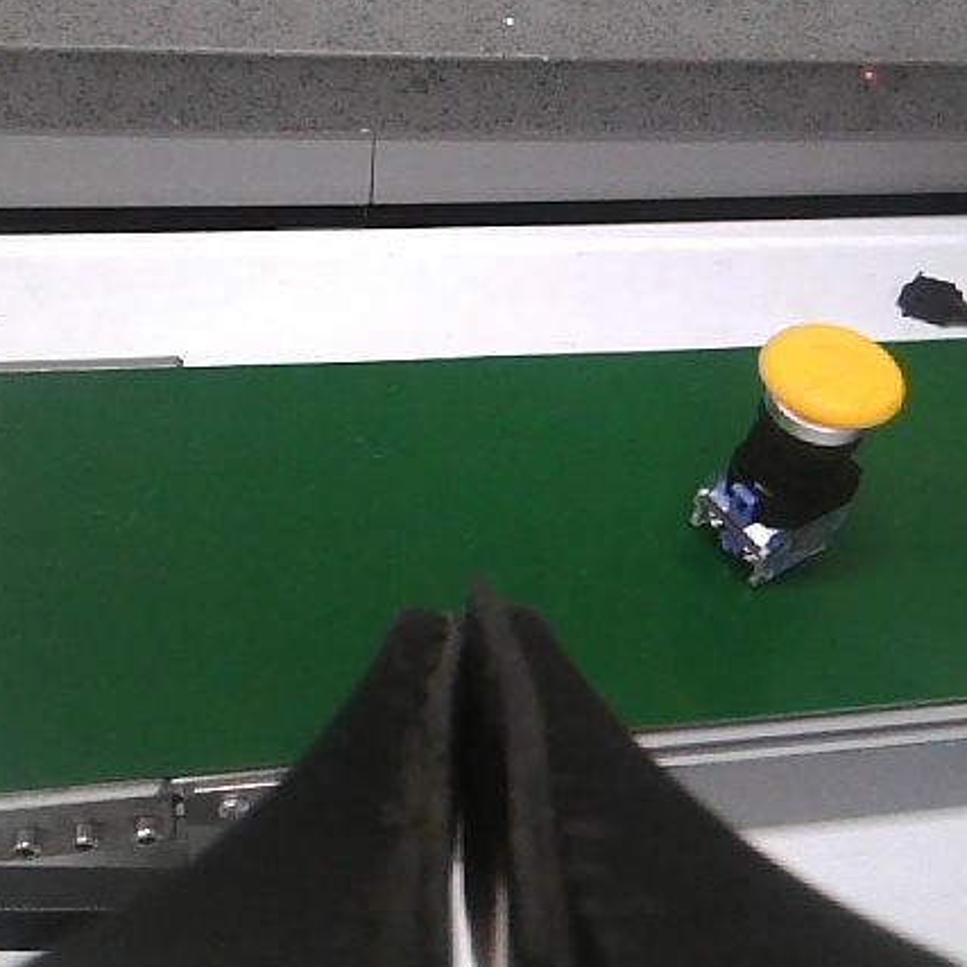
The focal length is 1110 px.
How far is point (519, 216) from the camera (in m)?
0.574
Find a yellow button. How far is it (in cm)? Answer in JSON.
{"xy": [825, 372], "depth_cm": 30.1}
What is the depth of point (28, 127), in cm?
48.9
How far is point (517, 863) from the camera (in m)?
0.077
